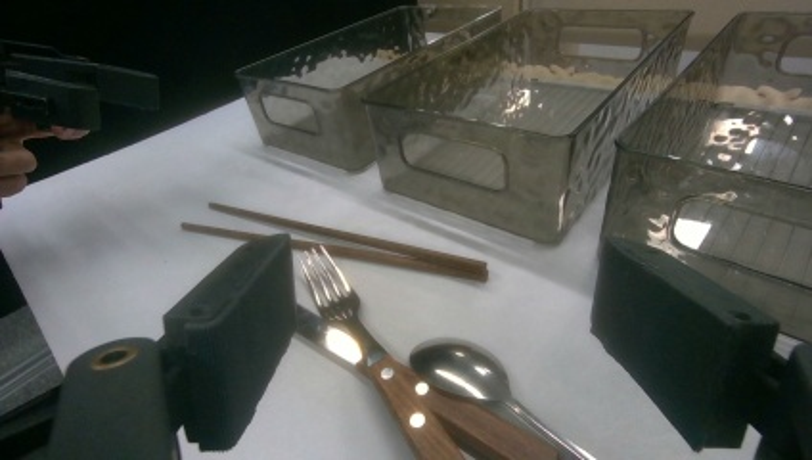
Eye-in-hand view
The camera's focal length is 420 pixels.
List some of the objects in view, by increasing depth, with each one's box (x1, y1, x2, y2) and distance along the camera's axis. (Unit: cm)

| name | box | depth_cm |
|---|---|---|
| knife with wooden handle | [297, 305, 557, 460] | 16.7 |
| clear gray plastic bin | [603, 13, 812, 341] | 17.1 |
| fork with wooden handle | [301, 247, 463, 460] | 18.2 |
| metal spoon | [410, 339, 594, 460] | 20.3 |
| brown wooden chopstick | [209, 203, 486, 276] | 26.1 |
| brown wooden chopstick | [182, 222, 486, 282] | 27.4 |
| clear gray plastic bin | [236, 6, 502, 171] | 34.9 |
| clear gray plastic bin | [364, 10, 691, 243] | 41.1 |

